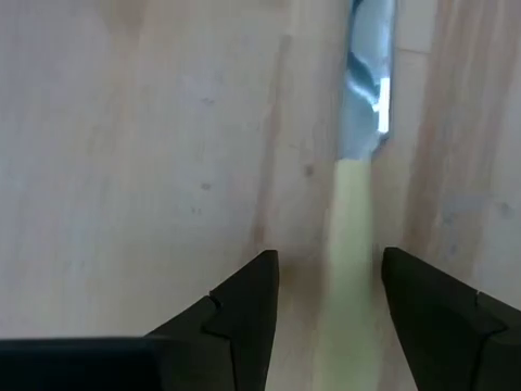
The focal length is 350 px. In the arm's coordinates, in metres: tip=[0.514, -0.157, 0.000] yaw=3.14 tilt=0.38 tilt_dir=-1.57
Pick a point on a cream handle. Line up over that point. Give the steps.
Cream handle: pixel (353, 270)
Spot straight below the gripper: (328, 260)
Offset right in the image ≈ 0.007 m
Offset up in the image ≈ -0.003 m
Image right, in the arm's axes = (cos(yaw), sin(yaw)) = (cos(3.14), sin(3.14)) = (-1.000, 0.002)
Image up, in the arm's axes = (-sin(yaw), cos(yaw)) = (-0.002, -1.000)
Move = offset right × image right + offset up × image up = 0.007 × (-1.000, 0.002) + (-0.003) × (-0.002, -1.000) = (-0.007, 0.003) m
Goal = tip + move = (0.514, -0.157) + (-0.007, 0.003) = (0.507, -0.154) m
Length of the move = √((-0.007)² + 0.003²) = 0.008 m
Already lined up (within 0.02 m)? 0.008 < 0.02, so yes
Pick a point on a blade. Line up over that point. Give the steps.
Blade: pixel (368, 75)
Spot straight below the gripper: (328, 260)
Offset right in the image ≈ 0.012 m
Offset up in the image ≈ 0.056 m
Image right, in the arm's axes = (cos(yaw), sin(yaw)) = (cos(3.14), sin(3.14)) = (-1.000, 0.002)
Image up, in the arm's axes = (-sin(yaw), cos(yaw)) = (-0.002, -1.000)
Move = offset right × image right + offset up × image up = 0.012 × (-1.000, 0.002) + 0.056 × (-0.002, -1.000) = (-0.012, -0.056) m
Goal = tip + move = (0.514, -0.157) + (-0.012, -0.056) = (0.502, -0.213) m
Length of the move = √((-0.012)² + (-0.056)²) = 0.057 m
Already lined up (within 0.02 m)? 0.057 ≥ 0.02, so no
